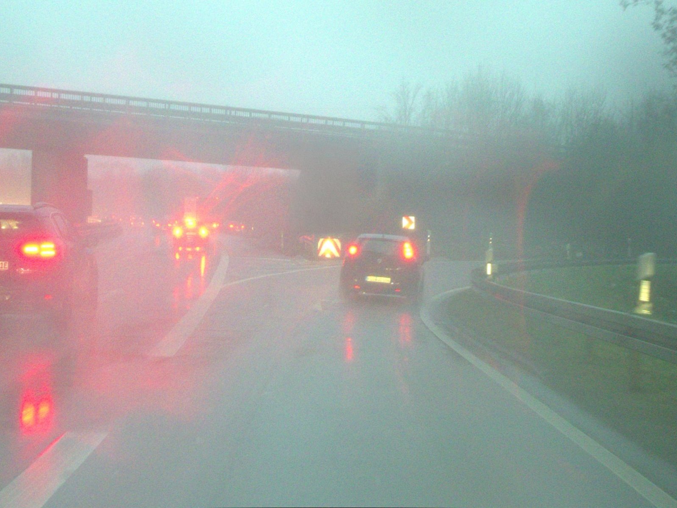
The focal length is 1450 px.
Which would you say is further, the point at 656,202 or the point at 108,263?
the point at 108,263

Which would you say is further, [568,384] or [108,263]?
[108,263]

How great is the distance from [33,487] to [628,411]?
5616 millimetres

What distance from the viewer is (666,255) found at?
12.8 m

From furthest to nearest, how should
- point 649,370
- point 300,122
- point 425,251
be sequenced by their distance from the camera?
point 300,122
point 425,251
point 649,370

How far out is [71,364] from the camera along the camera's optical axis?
17.3m

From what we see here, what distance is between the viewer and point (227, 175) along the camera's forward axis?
7494cm

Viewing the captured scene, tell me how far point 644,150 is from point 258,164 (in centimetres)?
6275

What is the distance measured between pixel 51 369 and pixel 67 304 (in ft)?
2.59

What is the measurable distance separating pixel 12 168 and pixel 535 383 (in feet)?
24.7

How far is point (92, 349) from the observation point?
17.4 metres

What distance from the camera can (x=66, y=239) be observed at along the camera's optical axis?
17325 millimetres

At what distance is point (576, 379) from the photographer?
512 inches

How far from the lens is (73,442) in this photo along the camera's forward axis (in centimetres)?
975

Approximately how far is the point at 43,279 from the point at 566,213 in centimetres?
713

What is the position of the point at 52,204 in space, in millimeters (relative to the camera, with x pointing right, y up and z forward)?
(-3421, 590, 17276)

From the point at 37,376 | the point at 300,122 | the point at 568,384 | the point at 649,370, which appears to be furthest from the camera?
the point at 300,122

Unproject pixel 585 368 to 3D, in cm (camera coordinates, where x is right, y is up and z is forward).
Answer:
(252, -116, 1483)

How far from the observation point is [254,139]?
75027 millimetres

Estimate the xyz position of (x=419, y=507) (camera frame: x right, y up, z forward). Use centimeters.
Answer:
(44, -136, 787)

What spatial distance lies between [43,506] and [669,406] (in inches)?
249

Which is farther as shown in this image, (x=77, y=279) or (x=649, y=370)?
(x=77, y=279)

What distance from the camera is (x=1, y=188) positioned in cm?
1725
